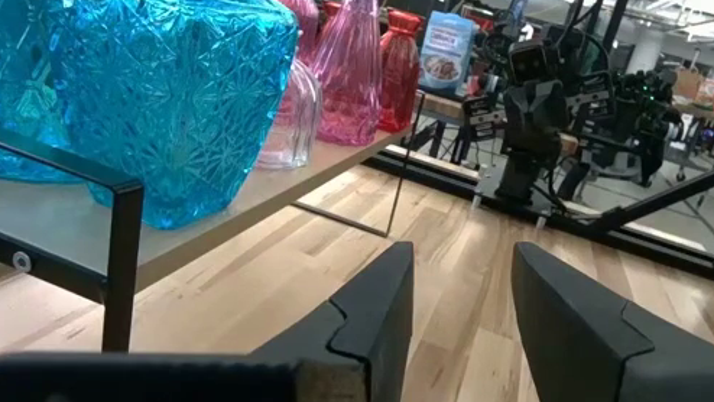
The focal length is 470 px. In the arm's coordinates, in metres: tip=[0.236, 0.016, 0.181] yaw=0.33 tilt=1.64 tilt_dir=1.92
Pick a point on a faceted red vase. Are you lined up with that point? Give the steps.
Faceted red vase: at (399, 46)
Where the gripper would land if lowered vertically: below the picture
Offset right in the picture ≈ -0.047 m
Offset up in the picture ≈ 0.337 m
Picture right, in the arm's axes = (cos(yaw), sin(yaw)) = (cos(0.33), sin(0.33)) = (0.946, 0.324)
Picture up, in the arm's axes = (-sin(yaw), cos(yaw)) = (-0.324, 0.946)
Move = offset right × picture right + offset up × picture up = -0.047 × (0.946, 0.324) + 0.337 × (-0.324, 0.946) = (-0.154, 0.304) m
Goal = tip + move = (0.236, 0.016) + (-0.154, 0.304) = (0.082, 0.320) m
Distance to move = √((-0.154)² + 0.304²) = 0.341 m
Lined up (within 0.02 m)? 0.341 ≥ 0.02, so no
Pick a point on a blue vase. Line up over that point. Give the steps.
Blue vase: at (174, 39)
Where the gripper would land if lowered vertically: below the picture
Offset right in the picture ≈ -0.104 m
Offset up in the picture ≈ 0.059 m
Picture right, in the arm's axes = (cos(yaw), sin(yaw)) = (cos(0.33), sin(0.33)) = (0.946, 0.324)
Picture up, in the arm's axes = (-sin(yaw), cos(yaw)) = (-0.324, 0.946)
Move = offset right × picture right + offset up × picture up = -0.104 × (0.946, 0.324) + 0.059 × (-0.324, 0.946) = (-0.117, 0.022) m
Goal = tip + move = (0.236, 0.016) + (-0.117, 0.022) = (0.119, 0.038) m
Distance to move = √((-0.117)² + 0.022²) = 0.119 m
Lined up to begin with (within 0.02 m)? 0.119 ≥ 0.02, so no
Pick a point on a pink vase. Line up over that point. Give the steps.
Pink vase: at (347, 57)
Where the gripper would land if lowered vertically: below the picture
Offset right in the picture ≈ -0.081 m
Offset up in the picture ≈ 0.278 m
Picture right, in the arm's axes = (cos(yaw), sin(yaw)) = (cos(0.33), sin(0.33)) = (0.946, 0.324)
Picture up, in the arm's axes = (-sin(yaw), cos(yaw)) = (-0.324, 0.946)
Move = offset right × picture right + offset up × picture up = -0.081 × (0.946, 0.324) + 0.278 × (-0.324, 0.946) = (-0.167, 0.237) m
Goal = tip + move = (0.236, 0.016) + (-0.167, 0.237) = (0.069, 0.253) m
Distance to move = √((-0.167)² + 0.237²) = 0.290 m
Lined up to begin with (within 0.02 m)? 0.290 ≥ 0.02, so no
